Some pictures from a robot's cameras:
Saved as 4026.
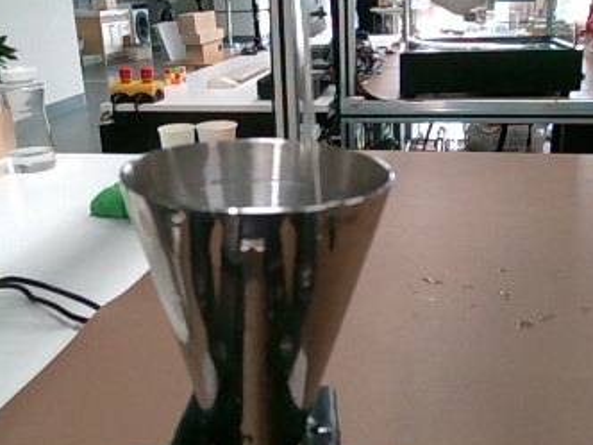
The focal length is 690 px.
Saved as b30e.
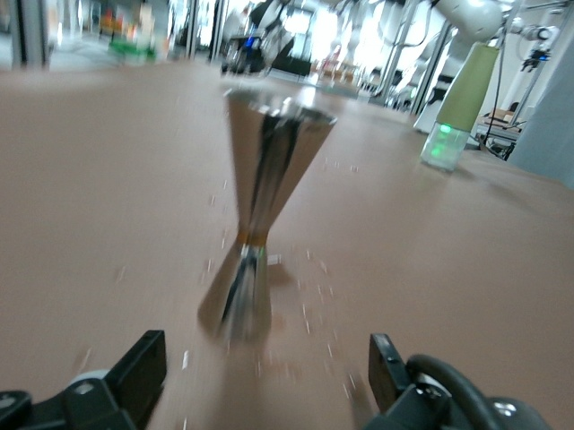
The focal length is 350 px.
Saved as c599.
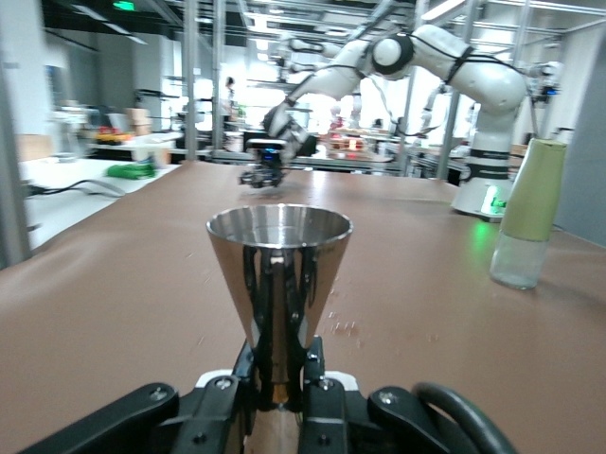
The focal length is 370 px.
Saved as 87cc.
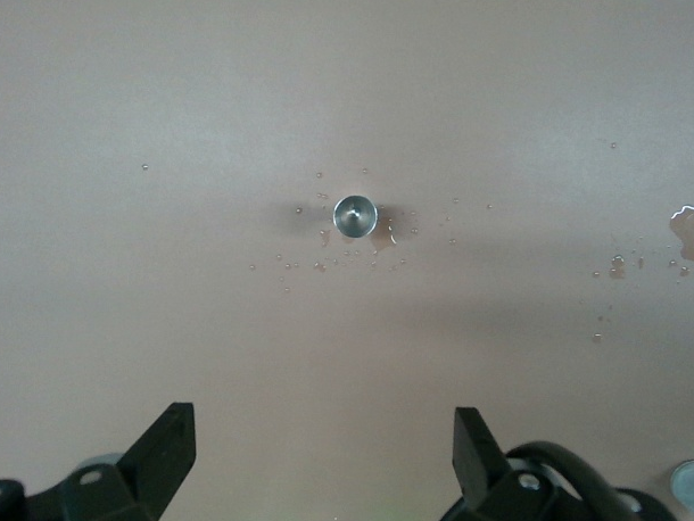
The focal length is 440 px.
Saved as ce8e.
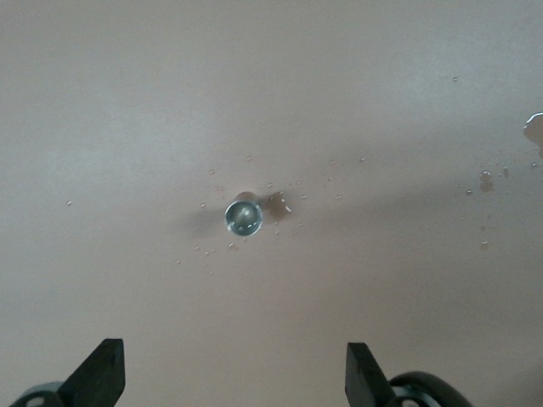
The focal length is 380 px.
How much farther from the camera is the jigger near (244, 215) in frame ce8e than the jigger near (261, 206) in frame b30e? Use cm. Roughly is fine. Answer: 34 cm
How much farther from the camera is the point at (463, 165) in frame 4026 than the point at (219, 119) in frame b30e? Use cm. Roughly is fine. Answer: 58 cm
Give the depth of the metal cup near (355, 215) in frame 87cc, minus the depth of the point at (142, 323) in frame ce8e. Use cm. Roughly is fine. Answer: -13 cm
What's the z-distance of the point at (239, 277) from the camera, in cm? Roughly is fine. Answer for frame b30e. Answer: approx. 19 cm
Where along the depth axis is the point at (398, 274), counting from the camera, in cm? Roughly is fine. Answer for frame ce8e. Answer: approx. 63 cm
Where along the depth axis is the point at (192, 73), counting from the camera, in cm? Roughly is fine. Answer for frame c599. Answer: approx. 158 cm
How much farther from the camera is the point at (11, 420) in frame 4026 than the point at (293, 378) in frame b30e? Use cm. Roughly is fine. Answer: 38 cm
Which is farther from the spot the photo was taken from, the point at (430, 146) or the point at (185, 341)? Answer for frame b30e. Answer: the point at (430, 146)
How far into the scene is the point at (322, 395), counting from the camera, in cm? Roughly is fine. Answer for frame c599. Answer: approx. 12 cm
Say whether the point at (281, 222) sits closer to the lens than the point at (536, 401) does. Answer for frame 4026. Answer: yep
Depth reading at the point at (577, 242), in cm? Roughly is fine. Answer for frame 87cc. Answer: approx. 60 cm
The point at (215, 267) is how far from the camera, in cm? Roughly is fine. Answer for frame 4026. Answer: approx. 10 cm
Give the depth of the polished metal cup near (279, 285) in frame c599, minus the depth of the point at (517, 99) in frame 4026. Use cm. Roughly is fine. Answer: -169 cm
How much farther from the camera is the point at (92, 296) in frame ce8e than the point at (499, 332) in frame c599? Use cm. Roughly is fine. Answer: 16 cm
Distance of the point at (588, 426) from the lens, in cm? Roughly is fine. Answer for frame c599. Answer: approx. 32 cm
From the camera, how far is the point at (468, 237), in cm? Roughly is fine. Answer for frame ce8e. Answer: approx. 62 cm
